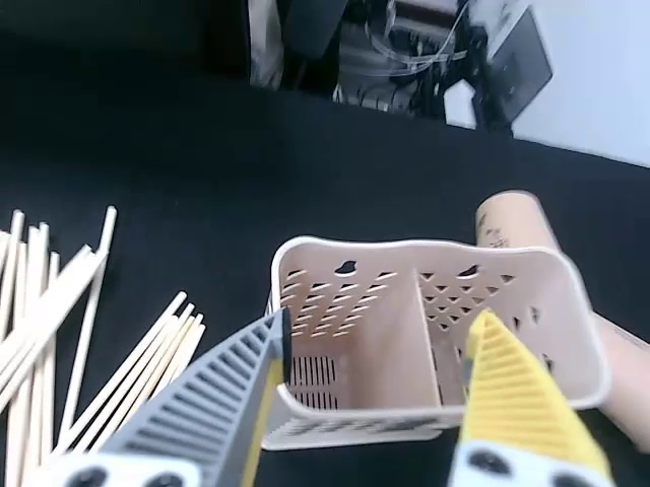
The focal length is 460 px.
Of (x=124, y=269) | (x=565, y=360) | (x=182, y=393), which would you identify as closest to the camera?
(x=182, y=393)

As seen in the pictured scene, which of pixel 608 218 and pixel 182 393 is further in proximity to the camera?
pixel 608 218

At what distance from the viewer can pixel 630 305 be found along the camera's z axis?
0.437 metres

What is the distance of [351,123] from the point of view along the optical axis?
44.9 cm

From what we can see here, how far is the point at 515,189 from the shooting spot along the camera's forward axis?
0.464 metres

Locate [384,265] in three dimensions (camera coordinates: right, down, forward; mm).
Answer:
(37, 15, 240)

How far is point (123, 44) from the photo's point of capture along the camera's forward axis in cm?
42.9

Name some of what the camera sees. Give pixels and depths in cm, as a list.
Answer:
- chopsticks (61, 305): 30.0 cm

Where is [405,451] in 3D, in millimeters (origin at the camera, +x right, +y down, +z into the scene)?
(64, 151, 324)

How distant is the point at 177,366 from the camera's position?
310mm

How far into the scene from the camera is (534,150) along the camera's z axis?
0.495 meters

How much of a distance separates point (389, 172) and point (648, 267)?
0.282 meters

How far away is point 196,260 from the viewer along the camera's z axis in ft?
1.155

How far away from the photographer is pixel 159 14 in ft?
1.387

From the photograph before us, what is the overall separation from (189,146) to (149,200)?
0.203 ft

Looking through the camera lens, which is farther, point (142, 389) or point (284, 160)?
point (284, 160)

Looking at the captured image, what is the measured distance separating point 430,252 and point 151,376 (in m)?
0.199

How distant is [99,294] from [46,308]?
3.4 cm
